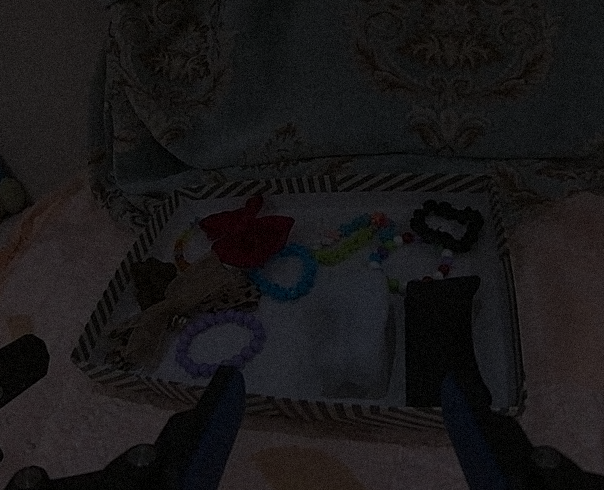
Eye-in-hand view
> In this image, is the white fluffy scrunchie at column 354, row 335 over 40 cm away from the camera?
No.
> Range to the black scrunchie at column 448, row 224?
34.9 cm.
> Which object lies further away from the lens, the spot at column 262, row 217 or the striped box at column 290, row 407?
The spot at column 262, row 217.
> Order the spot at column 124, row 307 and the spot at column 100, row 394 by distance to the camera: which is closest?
The spot at column 100, row 394.
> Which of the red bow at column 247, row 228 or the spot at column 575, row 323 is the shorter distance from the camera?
The spot at column 575, row 323.
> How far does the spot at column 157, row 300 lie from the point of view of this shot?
34.4 cm.
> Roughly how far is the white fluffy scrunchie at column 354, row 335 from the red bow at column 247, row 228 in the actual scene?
17.0 cm.
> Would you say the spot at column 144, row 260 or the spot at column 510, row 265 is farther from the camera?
The spot at column 144, row 260.
